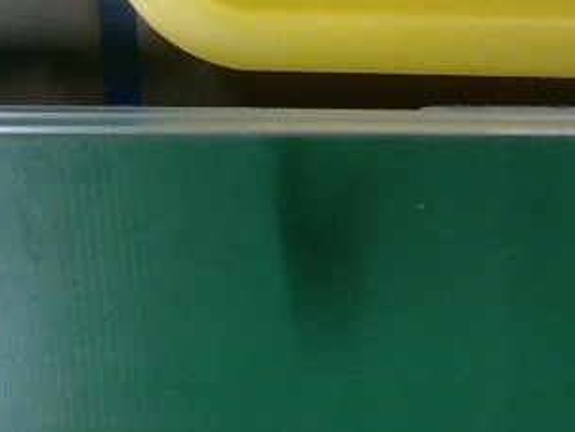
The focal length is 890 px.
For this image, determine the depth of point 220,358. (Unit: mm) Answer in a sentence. Point 220,358 appears at a camera distance of 194 millimetres.
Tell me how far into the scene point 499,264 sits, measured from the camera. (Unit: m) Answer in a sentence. Point 499,264 is at a depth of 0.186 metres.
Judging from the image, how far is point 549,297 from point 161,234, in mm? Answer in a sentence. The real-world distance between point 549,297 and point 161,234 is approximately 83 millimetres.
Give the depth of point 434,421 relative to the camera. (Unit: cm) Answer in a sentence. Relative to the camera, point 434,421 sits at a depth of 19.8 centimetres.
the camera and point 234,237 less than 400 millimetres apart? yes
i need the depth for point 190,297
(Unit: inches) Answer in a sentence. Point 190,297 is at a depth of 7.5 inches.
